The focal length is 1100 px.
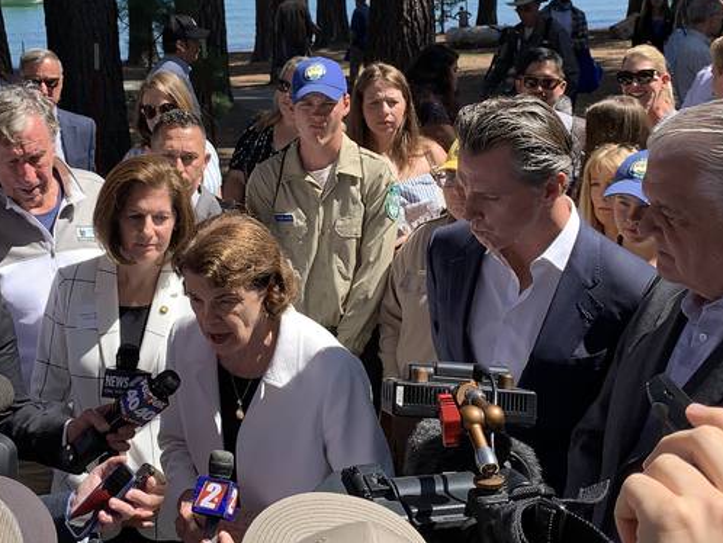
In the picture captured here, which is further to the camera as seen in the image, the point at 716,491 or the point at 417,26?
the point at 417,26

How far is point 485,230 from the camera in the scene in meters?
3.22

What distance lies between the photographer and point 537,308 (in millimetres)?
3235

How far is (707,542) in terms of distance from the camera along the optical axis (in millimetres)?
1108

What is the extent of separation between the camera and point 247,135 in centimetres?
588

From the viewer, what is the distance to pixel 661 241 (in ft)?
8.43

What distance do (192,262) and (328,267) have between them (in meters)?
1.44

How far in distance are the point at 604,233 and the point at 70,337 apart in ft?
6.90

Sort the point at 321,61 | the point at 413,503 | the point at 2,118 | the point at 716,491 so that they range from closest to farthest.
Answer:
the point at 716,491 → the point at 413,503 → the point at 2,118 → the point at 321,61

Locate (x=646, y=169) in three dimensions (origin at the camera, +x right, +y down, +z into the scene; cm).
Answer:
(66, -24, 259)

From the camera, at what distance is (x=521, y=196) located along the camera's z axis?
3.16 metres

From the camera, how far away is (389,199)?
465 cm

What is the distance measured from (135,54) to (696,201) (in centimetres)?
1854

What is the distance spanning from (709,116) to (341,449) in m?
1.38

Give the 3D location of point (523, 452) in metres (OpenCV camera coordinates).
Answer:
(0.29, 0.33, 2.04)

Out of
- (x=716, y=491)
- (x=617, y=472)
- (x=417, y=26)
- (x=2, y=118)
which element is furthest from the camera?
(x=417, y=26)

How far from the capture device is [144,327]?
3.65 meters

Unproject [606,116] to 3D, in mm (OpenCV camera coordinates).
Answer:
(1053, -670, 4820)

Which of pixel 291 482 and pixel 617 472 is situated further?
pixel 291 482

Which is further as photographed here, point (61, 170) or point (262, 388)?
point (61, 170)

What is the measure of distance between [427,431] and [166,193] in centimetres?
177

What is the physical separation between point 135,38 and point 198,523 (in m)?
17.0

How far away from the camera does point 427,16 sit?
9045 mm
